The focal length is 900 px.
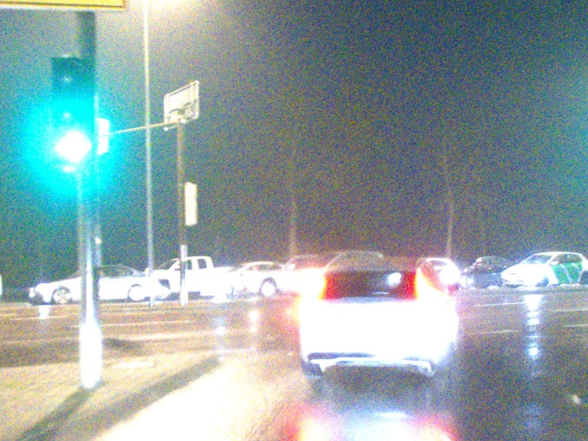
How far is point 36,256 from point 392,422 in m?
60.3

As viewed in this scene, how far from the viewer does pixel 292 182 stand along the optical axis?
46.9 m

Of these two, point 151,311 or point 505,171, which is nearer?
point 151,311

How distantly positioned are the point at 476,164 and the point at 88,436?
47017 millimetres

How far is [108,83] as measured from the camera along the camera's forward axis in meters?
9.92

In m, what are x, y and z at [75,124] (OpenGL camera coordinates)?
(-2.32, 0.97, -9.56)

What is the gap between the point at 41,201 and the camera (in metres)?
54.1

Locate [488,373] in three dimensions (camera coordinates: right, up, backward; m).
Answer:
(2.54, -1.90, -11.76)

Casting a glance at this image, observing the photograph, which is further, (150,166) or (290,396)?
(150,166)

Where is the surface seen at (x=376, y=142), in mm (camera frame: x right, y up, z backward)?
(5551, 5037, -61488)

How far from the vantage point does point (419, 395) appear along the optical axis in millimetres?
9935

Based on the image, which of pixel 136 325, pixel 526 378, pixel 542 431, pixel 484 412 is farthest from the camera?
pixel 136 325

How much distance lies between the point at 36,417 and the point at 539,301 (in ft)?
70.9

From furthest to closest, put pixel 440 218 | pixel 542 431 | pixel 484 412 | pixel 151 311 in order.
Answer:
pixel 440 218 → pixel 151 311 → pixel 484 412 → pixel 542 431

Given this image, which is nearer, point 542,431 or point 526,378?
point 542,431

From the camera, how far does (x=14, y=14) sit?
9407 mm

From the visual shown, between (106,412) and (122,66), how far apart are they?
3690 mm

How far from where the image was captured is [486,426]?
8.15 m

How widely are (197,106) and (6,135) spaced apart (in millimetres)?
16903

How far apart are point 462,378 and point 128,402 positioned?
171 inches

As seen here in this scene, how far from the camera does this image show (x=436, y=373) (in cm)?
1016

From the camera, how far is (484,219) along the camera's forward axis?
212 ft

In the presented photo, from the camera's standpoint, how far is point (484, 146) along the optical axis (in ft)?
213
